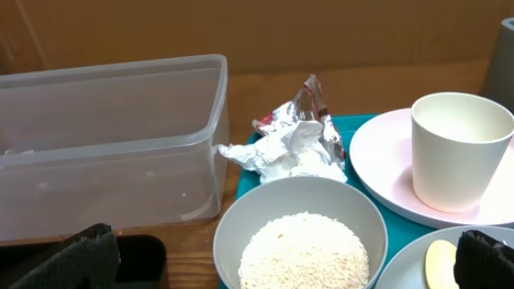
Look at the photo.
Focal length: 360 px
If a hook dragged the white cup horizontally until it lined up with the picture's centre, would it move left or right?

Left

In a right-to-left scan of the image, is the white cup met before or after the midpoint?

Before

